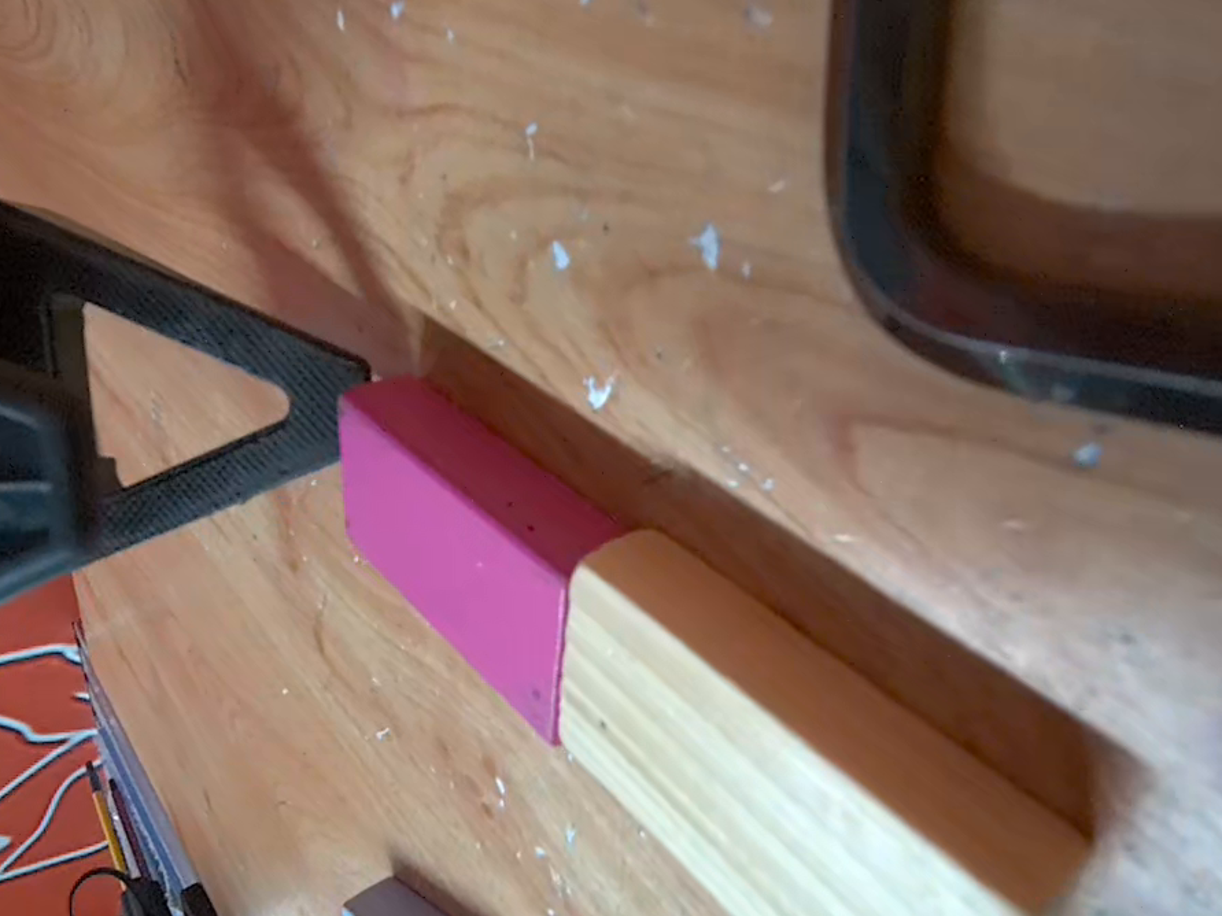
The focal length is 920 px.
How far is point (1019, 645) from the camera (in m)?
0.087
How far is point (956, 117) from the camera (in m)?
0.079
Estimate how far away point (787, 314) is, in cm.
9.9
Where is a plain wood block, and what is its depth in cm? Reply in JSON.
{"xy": [885, 863], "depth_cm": 8.6}
